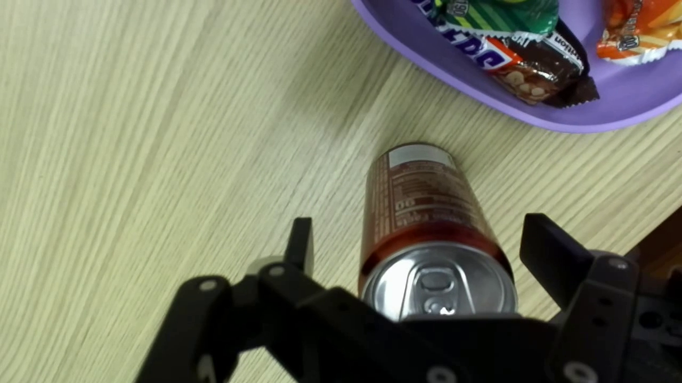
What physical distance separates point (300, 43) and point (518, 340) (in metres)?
0.170

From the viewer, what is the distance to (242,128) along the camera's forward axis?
0.225 m

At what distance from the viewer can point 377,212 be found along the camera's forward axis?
0.168 meters

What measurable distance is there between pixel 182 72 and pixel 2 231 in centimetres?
18.6

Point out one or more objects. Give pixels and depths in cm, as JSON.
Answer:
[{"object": "dark red soda can", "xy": [425, 201], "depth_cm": 15.5}, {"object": "purple plate", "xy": [585, 125], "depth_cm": 18.1}]

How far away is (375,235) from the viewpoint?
0.504 ft

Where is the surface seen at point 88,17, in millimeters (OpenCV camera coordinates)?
(-135, -93, 207)

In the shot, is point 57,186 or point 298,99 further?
point 57,186

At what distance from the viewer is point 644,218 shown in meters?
0.223

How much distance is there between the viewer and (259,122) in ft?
0.729

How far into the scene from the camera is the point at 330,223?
24.5 centimetres

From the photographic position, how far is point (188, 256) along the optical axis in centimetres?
26.6

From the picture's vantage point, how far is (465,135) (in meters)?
0.214

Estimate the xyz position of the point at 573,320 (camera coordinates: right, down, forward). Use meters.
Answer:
(0.051, 0.029, 0.088)

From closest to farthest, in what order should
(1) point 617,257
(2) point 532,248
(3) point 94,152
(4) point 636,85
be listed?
(1) point 617,257 → (2) point 532,248 → (4) point 636,85 → (3) point 94,152

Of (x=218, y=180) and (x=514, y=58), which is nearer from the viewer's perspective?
(x=514, y=58)

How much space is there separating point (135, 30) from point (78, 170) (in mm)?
100

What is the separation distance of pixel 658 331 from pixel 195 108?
22.5cm
